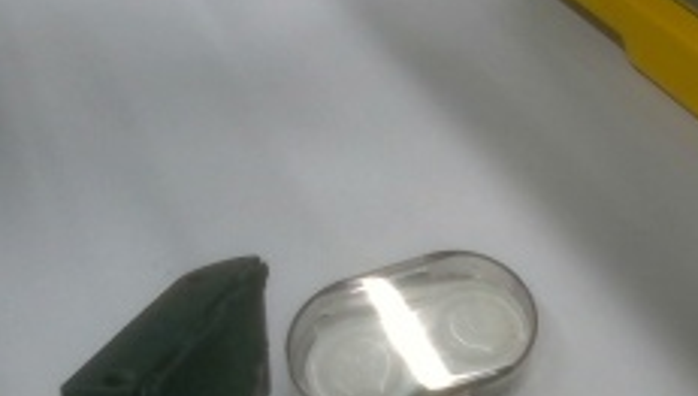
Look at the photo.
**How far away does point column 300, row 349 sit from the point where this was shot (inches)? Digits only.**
6.2

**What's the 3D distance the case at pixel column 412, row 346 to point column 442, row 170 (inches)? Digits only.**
3.1

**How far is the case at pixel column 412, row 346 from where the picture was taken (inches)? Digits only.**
6.1

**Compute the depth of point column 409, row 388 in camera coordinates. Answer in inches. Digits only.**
5.8

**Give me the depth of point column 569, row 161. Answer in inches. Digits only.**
8.6

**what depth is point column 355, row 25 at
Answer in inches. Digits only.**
10.8

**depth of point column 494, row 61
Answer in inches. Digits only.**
10.1

